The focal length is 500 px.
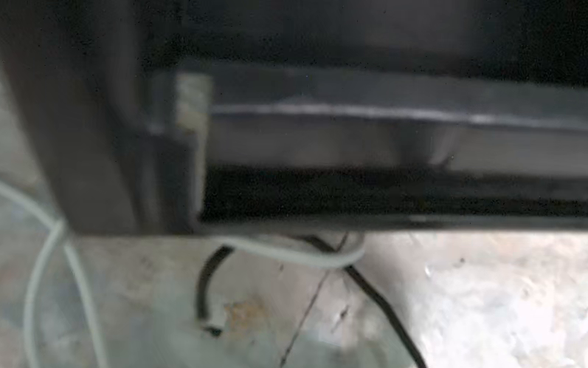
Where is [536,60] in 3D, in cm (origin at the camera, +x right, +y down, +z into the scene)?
(5.1, -2.4, 9.9)

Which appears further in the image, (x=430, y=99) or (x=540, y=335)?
(x=540, y=335)

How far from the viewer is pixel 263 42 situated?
0.289ft

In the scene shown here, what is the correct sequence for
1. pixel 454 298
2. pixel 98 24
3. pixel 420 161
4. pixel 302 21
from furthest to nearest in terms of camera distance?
pixel 454 298
pixel 302 21
pixel 420 161
pixel 98 24

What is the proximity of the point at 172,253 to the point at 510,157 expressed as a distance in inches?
2.45

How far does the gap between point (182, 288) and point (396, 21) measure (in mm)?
62

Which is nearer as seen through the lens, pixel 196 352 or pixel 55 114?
pixel 55 114

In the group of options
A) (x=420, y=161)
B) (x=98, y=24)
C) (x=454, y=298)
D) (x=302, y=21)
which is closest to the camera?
(x=98, y=24)

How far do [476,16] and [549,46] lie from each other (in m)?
0.018

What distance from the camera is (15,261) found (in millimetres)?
91

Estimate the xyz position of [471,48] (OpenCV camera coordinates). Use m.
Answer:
(0.036, -0.026, 0.096)

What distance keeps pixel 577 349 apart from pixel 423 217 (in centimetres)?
8.0

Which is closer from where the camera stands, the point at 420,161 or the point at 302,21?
the point at 420,161

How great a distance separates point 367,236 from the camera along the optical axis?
10.3cm

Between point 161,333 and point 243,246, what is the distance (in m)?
0.021

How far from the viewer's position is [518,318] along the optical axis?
114 millimetres

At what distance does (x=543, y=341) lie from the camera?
0.117m

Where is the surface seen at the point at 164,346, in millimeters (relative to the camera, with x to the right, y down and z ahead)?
(-24, 28, 99)

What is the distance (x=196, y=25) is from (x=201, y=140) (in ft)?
0.142

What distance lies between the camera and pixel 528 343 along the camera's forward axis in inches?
4.57

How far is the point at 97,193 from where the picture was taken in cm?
5.2

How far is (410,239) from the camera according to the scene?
0.105m

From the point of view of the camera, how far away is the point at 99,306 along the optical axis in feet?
0.311
